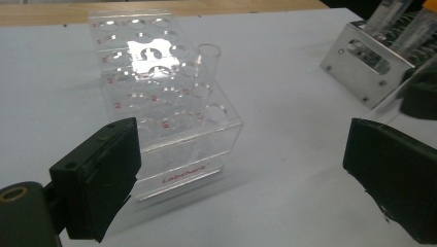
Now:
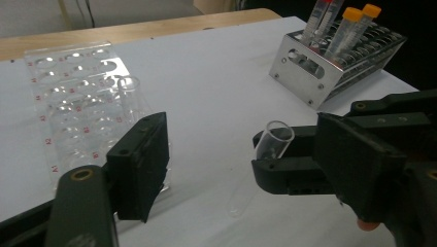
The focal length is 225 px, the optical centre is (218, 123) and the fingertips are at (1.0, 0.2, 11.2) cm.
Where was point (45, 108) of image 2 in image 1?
[112, 71]
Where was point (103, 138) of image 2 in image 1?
[170, 108]
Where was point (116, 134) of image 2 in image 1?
[183, 106]
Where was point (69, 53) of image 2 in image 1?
[131, 18]
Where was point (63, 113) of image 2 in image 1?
[129, 78]
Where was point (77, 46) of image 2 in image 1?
[139, 12]
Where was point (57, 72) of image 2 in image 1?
[120, 36]
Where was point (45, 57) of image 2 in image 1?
[108, 19]
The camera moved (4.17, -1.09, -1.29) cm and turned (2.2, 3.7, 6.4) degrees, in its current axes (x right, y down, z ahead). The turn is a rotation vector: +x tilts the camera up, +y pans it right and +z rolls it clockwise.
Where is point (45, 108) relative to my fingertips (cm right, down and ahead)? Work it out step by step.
Match in image 1: (112, 71)
Lens distortion: small
Corrected for the turn = (112, 71) rotated by (-2.2, -3.7, -6.4) degrees = (90, 92)
Disparity in x = 90 − 45 = 45 px
Pixels from centre = 90 − 218 = -128 px
Depth = (focal length × move right − pixels from centre × move ahead) / disparity = (225 × 4.17 − (-128) × (-1.29)) / 45 = (938.25 − 165.12) / 45 = 773.13 / 45 = 17.2 cm
Right of the camera ≈ -13.4 cm
Down from the camera ≈ -1.2 cm
From the fingertips = (right, down, depth) − fingertips = (-13.4, -1.2, 17.2) − (1.0, 0.2, 11.2) = (-14.4, -1.4, 6.0) cm
Would closing now pinch that exact spot? no
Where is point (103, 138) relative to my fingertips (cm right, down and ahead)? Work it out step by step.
Match in image 1: (170, 108)
Lens distortion: small
Corrected for the turn = (170, 108) rotated by (-2.2, -3.7, -6.4) degrees = (154, 123)
Disparity in x = 154 − 103 = 51 px
Pixels from centre = 154 − 218 = -64 px
Depth = (focal length × move right − pixels from centre × move ahead) / disparity = (225 × 4.17 − (-64) × (-1.29)) / 51 = (938.25 − 82.56) / 51 = 855.69 / 51 = 16.8 cm
Right of the camera = (x − centre x) × depth / focal length = (103 − 218) × 16.8 / 225 = -8.6 cm
Down from the camera = (y − centre y) × depth / focal length = (138 − 123) × 16.8 / 225 = 1.1 cm
From the fingertips = (right, down, depth) − fingertips = (-8.6, 1.1, 16.8) − (1.0, 0.2, 11.2) = (-9.6, 0.9, 5.6) cm
Would closing now pinch that exact spot? no
